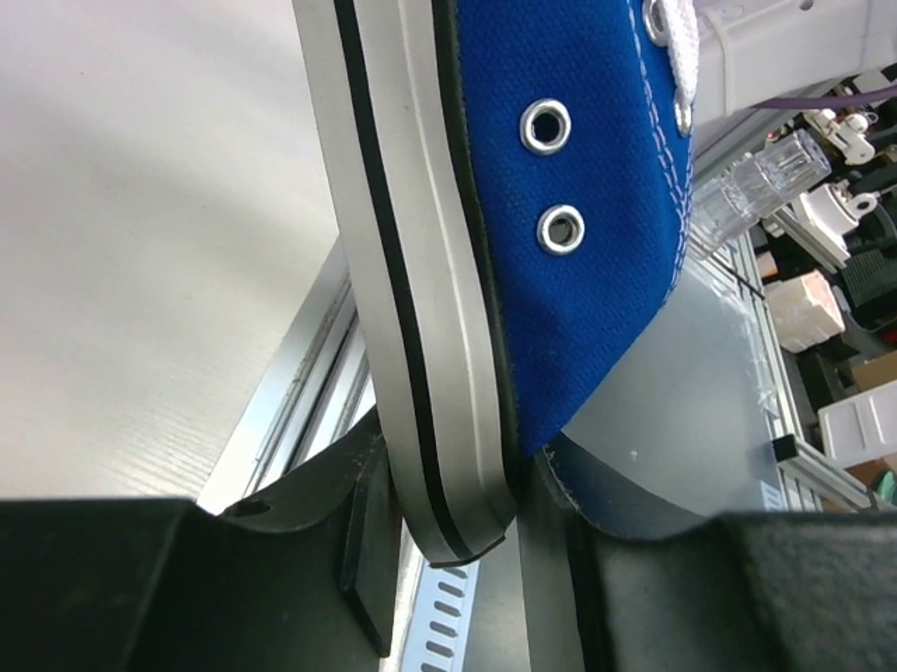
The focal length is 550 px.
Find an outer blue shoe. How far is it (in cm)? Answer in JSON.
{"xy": [509, 167], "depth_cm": 8.7}
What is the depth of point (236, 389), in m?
0.308
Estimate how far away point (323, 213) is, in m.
0.413
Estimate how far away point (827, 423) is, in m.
2.756
